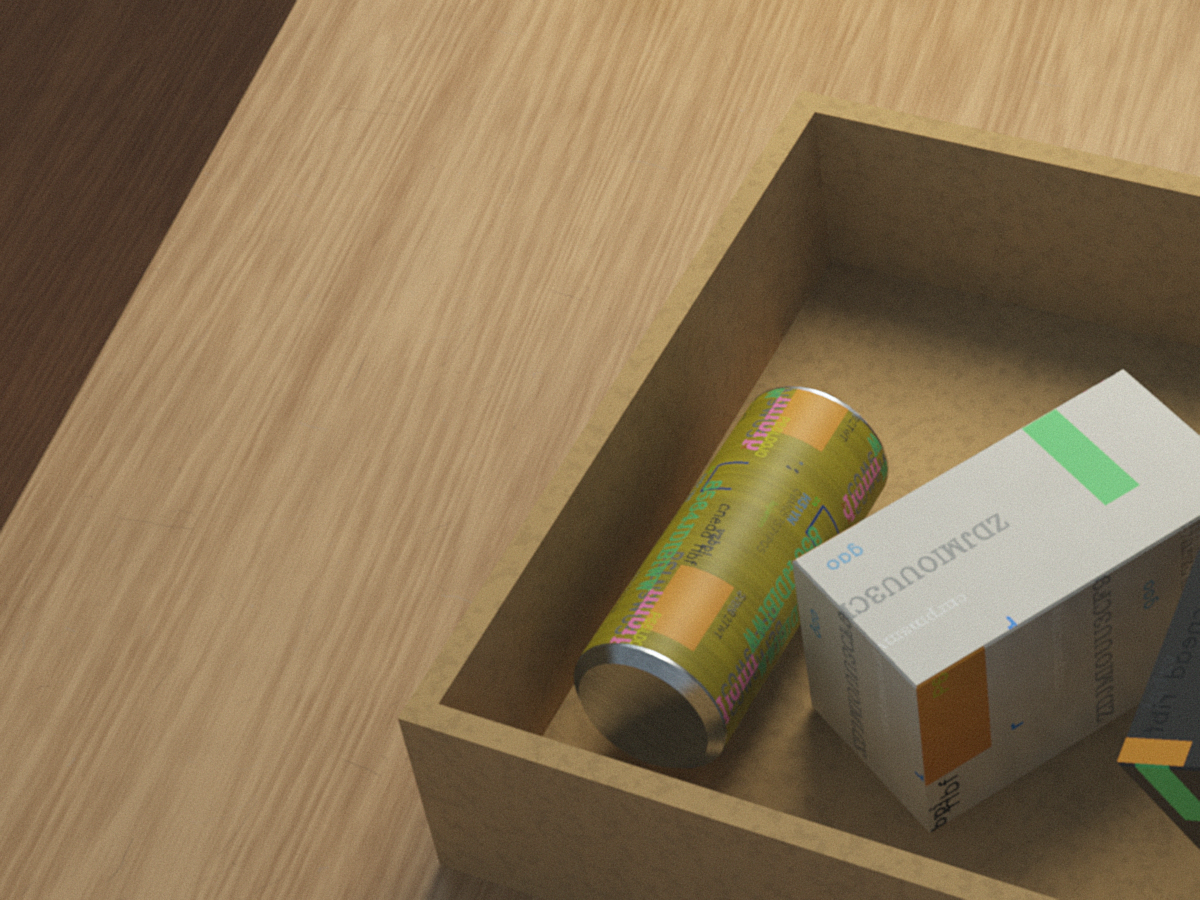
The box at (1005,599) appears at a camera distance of 946 mm.
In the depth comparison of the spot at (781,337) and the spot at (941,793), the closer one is the spot at (941,793).
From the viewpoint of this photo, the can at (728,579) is 987 mm away.
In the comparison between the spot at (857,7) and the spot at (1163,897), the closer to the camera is the spot at (1163,897).
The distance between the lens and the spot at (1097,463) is 978 mm.
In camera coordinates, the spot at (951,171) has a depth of 1099 mm.
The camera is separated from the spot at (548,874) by 973 mm.
